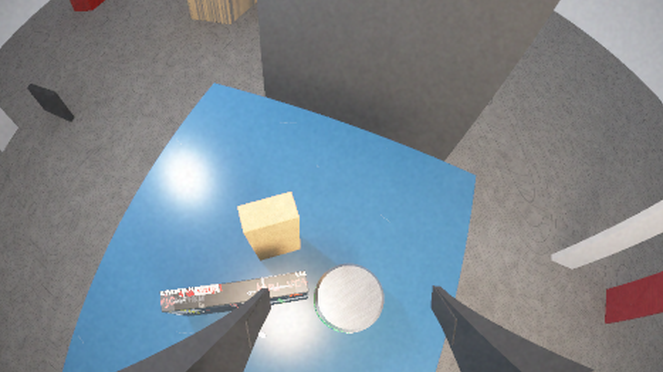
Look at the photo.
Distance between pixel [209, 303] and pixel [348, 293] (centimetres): 15.9
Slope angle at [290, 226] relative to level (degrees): 89
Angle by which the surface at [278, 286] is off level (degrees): 0
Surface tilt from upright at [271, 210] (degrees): 90
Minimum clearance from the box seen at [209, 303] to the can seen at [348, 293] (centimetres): 0.7
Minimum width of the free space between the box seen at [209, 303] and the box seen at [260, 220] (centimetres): 3.7
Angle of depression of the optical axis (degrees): 62
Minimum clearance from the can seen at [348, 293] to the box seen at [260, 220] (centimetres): 4.8
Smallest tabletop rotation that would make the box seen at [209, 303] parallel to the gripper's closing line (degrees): 12
